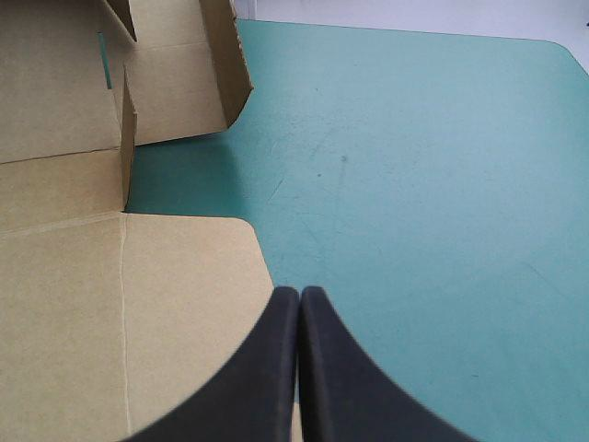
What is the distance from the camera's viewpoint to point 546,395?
0.27m

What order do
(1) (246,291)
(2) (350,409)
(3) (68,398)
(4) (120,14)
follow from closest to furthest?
(2) (350,409), (3) (68,398), (1) (246,291), (4) (120,14)

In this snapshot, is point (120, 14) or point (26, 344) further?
point (120, 14)

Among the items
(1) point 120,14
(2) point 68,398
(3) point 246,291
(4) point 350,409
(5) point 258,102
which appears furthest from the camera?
(5) point 258,102

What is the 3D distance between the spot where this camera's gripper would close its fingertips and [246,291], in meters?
0.20

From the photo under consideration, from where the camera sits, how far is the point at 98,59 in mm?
431

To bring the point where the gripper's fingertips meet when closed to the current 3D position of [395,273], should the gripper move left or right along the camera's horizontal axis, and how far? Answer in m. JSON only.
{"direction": "right", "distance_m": 0.074}

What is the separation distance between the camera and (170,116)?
44.3 cm

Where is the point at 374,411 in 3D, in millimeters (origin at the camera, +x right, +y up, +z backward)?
(12, -31, -67)

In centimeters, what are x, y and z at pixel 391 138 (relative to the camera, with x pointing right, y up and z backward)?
(10.2, 6.3, -47.2)

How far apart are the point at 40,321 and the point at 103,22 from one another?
28.1 centimetres

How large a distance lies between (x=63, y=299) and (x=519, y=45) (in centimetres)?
66.6

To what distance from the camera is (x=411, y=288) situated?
0.33 meters

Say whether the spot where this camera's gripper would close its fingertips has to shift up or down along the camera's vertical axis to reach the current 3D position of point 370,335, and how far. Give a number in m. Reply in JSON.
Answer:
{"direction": "down", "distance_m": 0.056}

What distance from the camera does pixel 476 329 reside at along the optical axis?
0.30 meters

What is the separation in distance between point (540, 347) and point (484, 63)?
1.418 ft

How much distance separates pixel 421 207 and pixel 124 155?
257 mm

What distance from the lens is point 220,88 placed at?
1.456ft

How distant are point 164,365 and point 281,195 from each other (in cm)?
17.5

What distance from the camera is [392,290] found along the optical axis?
1.063 ft

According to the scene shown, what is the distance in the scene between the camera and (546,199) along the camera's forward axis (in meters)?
0.41

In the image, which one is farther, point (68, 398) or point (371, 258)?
point (371, 258)

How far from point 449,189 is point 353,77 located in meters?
0.23

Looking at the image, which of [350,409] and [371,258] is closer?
[350,409]

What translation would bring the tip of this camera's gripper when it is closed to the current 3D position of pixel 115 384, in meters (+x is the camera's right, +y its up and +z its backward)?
(-0.104, -0.075, -0.142)

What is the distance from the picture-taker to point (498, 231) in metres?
0.37

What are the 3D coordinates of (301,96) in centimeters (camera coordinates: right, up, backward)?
(0.9, 12.1, -53.4)
